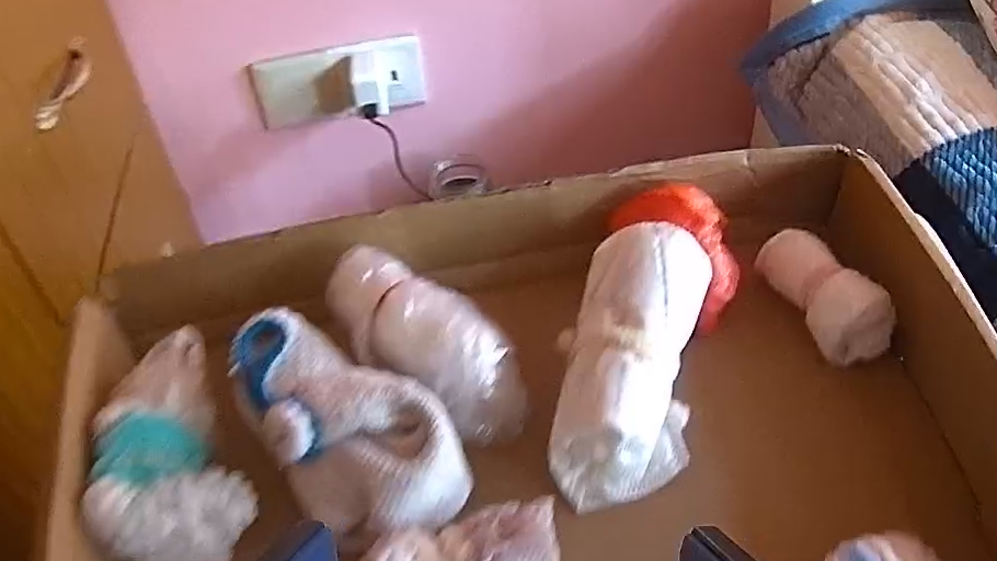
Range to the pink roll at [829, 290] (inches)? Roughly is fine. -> 11 in
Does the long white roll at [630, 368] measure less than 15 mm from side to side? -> Nope
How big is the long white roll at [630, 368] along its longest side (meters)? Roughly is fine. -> 0.10 m
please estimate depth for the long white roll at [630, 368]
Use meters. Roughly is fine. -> 0.25 m
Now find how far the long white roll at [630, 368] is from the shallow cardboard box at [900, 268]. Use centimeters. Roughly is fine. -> 12 cm
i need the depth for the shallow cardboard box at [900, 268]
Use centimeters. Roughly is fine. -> 29 cm
